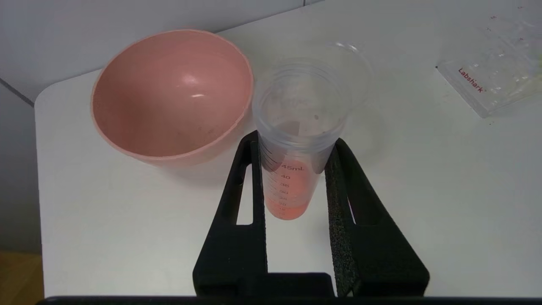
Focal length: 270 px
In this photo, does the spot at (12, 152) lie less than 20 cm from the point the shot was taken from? no
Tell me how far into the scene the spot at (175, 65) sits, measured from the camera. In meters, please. approx. 0.308 m
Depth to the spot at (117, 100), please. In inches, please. approx. 10.7 in
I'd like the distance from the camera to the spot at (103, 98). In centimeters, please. approx. 25.6 cm
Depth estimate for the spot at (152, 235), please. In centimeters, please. approx. 27.4 cm
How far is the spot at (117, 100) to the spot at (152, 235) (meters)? approx. 0.140 m
